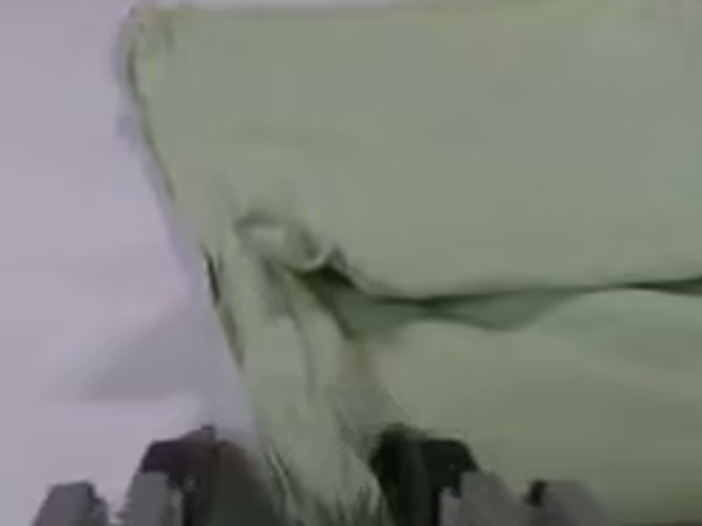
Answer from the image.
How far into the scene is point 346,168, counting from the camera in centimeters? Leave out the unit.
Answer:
36.5
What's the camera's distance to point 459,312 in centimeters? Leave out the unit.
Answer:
30.2
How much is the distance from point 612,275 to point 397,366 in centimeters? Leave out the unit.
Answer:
8.6
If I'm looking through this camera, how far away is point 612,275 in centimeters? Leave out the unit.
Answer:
32.0
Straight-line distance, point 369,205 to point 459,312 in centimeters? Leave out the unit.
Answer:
6.4
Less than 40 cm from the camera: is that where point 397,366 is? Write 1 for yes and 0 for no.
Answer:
1
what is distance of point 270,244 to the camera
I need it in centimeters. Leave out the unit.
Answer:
31.8
